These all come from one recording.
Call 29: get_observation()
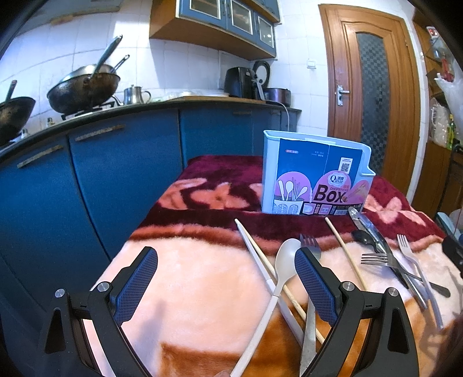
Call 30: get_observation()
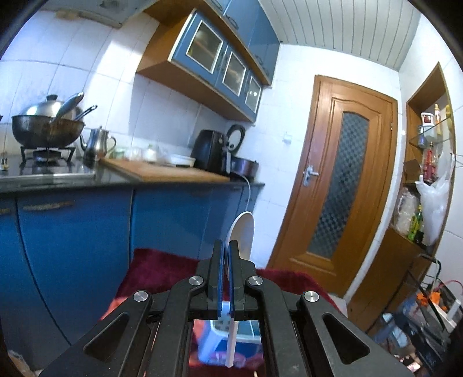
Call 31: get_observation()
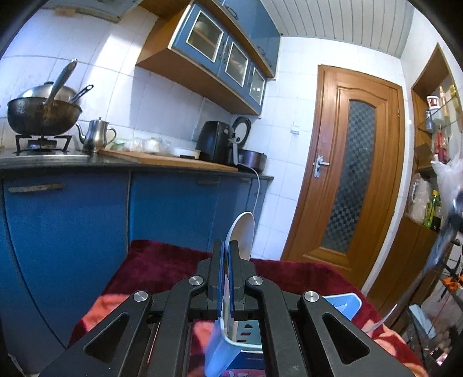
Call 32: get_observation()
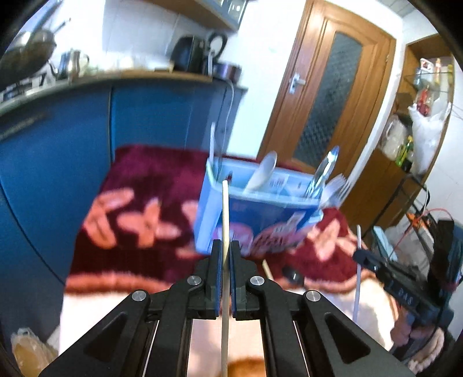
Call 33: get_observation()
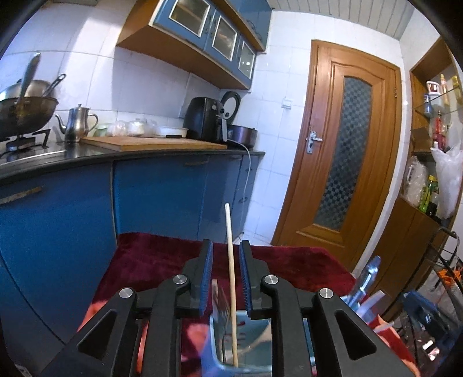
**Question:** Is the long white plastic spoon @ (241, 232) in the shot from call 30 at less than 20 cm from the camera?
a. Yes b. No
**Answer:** a.

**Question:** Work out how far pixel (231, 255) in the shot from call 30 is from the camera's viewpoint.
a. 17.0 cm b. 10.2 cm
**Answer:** b.

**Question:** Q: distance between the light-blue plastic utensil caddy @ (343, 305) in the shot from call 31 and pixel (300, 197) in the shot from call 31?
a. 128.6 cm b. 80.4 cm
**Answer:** a.

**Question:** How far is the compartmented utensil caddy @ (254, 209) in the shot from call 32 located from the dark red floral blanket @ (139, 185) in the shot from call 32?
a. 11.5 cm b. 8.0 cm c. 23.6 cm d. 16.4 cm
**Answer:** c.

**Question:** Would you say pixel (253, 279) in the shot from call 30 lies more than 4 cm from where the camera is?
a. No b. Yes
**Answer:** b.

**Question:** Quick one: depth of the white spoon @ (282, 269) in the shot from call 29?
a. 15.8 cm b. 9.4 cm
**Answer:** a.

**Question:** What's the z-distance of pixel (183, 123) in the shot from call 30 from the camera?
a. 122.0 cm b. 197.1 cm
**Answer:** a.

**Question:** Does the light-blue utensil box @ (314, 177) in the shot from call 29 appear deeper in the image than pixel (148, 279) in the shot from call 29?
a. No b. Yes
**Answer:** b.

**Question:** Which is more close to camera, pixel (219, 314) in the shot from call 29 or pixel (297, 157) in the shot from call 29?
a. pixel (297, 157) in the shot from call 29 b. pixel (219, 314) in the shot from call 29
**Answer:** b.

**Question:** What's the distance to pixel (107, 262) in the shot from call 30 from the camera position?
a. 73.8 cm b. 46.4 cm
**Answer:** b.

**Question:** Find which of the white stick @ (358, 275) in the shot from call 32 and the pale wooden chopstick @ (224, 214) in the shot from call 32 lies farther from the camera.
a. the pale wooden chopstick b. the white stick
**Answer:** b.

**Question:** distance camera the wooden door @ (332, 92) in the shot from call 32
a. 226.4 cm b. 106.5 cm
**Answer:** b.

